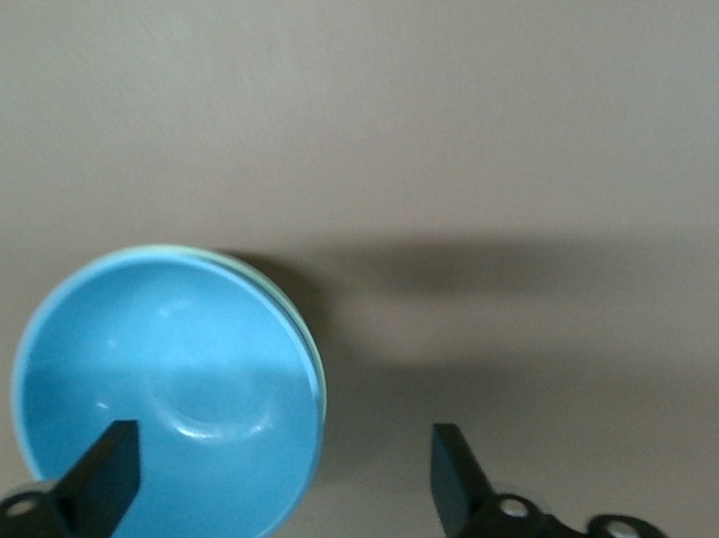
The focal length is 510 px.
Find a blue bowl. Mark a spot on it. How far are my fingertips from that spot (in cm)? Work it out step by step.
Where the fingertips would meet: pixel (287, 435), depth ≈ 16.4 cm
Blue bowl: pixel (172, 395), depth ≈ 27.1 cm
Forward = object depth − fingertip depth = 27.1 − 16.4 = 10.7 cm
Right of the fingertips ≈ -6.9 cm
Down from the fingertips ≈ 1.9 cm
Distance = √(forward² + right² + down²) = √(10.7² + (-6.9)² + 1.9²) = 12.9 cm
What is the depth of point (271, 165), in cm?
26.4
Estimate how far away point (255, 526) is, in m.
0.23
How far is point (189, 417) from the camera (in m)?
0.27
